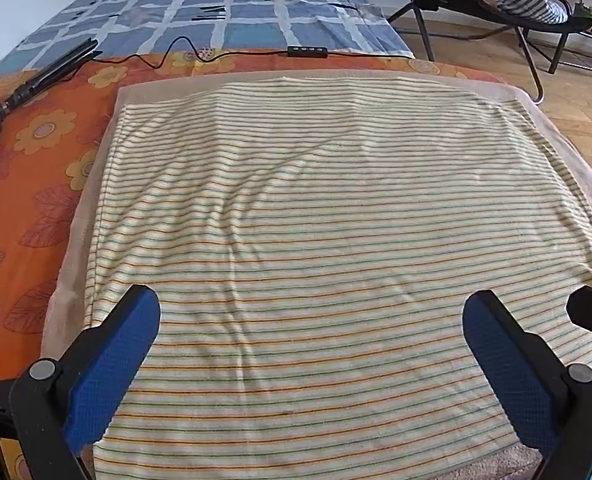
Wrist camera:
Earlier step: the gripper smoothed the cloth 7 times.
> Is the distance from the camera to pixel column 325, row 413 greater than the distance to the bare striped towel at column 319, row 240? Answer yes or no.
No
> Quick one: pixel column 456, row 239 nearer the lens than pixel column 575, row 78? Answer yes or no.
Yes
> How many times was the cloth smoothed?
7 times.
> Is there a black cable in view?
Yes, a black cable runs across the top of the scene.
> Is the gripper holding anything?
No, nothing is held between the gripper's fingers.
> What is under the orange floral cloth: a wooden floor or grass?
A wooden floor.
> Which one is more distant from the lens: pixel column 242, row 154 or pixel column 355, row 325?
Pixel column 242, row 154
